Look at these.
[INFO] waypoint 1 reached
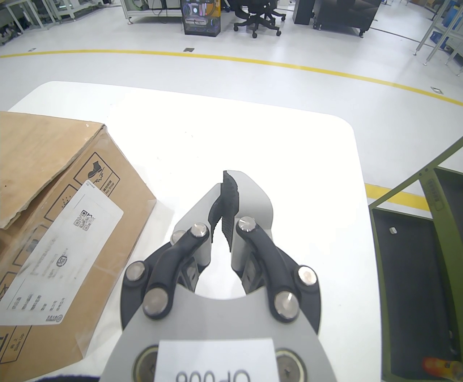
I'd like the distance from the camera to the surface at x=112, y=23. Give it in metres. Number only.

2.73

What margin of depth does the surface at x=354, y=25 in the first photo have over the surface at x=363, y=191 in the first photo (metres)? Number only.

1.90

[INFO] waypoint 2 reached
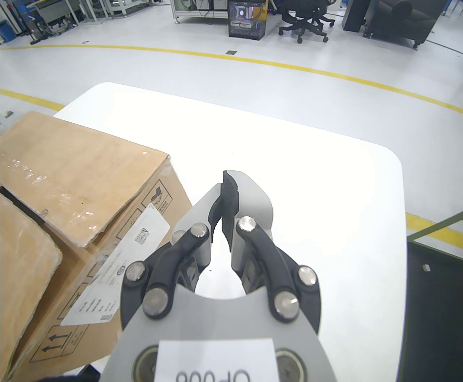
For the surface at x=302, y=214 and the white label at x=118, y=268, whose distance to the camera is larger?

surface at x=302, y=214

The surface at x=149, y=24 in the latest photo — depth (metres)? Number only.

2.92

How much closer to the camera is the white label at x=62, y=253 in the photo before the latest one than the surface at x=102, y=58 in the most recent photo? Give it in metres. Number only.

2.12

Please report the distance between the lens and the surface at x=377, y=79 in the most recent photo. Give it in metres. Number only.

1.59

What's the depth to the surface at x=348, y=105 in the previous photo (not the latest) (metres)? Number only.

1.42

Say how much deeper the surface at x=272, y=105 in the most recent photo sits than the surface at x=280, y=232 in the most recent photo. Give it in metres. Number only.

1.15

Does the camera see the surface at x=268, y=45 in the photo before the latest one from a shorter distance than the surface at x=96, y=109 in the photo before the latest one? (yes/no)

No.

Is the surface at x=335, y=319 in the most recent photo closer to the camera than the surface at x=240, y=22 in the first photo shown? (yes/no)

Yes.

